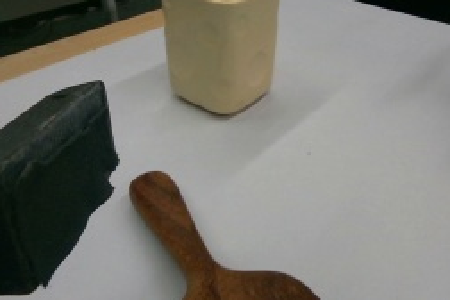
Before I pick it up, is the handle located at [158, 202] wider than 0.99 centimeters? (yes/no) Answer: Yes.
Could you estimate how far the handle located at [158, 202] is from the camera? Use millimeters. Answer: 236
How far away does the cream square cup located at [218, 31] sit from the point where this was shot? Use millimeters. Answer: 304
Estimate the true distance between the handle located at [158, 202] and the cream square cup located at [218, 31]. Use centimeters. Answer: 14.0
